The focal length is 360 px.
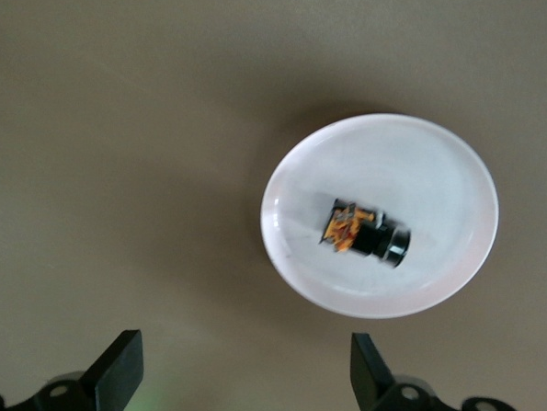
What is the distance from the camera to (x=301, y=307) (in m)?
0.361

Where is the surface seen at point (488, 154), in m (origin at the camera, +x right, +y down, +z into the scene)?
(0.162, -0.038, 0.267)

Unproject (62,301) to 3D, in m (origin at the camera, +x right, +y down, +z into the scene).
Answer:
(-0.256, 0.116, 0.424)

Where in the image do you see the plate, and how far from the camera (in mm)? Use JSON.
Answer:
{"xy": [436, 165], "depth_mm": 271}

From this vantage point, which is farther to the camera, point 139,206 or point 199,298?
point 199,298

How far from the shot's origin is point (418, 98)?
259 millimetres

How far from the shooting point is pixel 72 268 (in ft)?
1.301

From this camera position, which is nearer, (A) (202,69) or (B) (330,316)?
(A) (202,69)

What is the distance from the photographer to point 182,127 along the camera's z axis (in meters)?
0.302

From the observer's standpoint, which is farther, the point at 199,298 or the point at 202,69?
the point at 199,298

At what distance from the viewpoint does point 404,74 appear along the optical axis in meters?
0.254

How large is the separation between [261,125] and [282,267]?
0.127 meters

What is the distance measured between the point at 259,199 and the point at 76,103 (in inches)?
7.10

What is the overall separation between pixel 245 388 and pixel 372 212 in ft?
0.930

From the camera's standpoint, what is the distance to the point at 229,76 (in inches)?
10.90

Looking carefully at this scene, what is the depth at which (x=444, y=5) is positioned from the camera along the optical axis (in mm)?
233

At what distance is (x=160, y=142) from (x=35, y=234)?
0.648 ft

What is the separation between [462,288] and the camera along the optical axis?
0.318 metres
